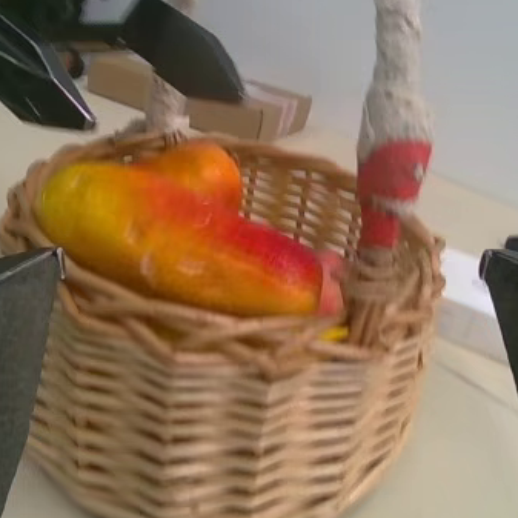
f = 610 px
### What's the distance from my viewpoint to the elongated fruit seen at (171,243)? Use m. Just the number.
0.209

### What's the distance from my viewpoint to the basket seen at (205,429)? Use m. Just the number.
0.202

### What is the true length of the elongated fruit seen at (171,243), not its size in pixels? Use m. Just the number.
0.109

